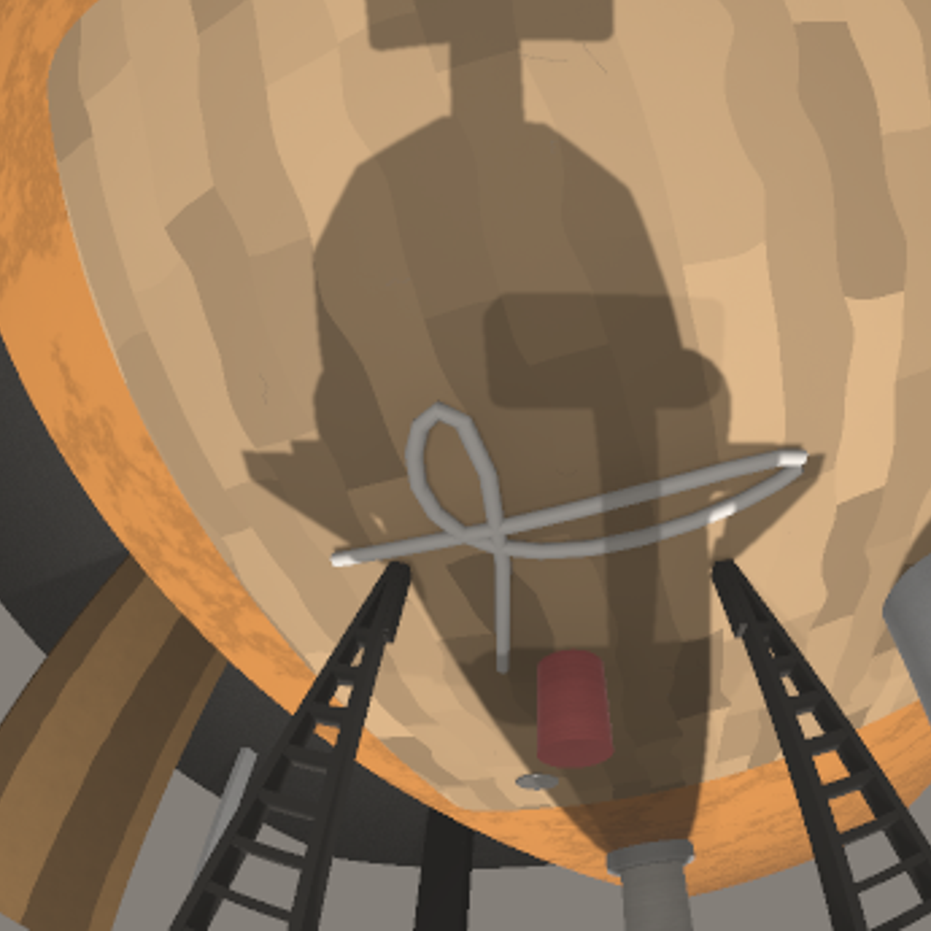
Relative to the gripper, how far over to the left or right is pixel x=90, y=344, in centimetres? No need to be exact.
left by 17 cm
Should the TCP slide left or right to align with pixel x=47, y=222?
left
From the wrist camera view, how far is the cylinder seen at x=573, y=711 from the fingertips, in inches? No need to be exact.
2 in
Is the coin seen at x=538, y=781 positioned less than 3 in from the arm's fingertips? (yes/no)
no
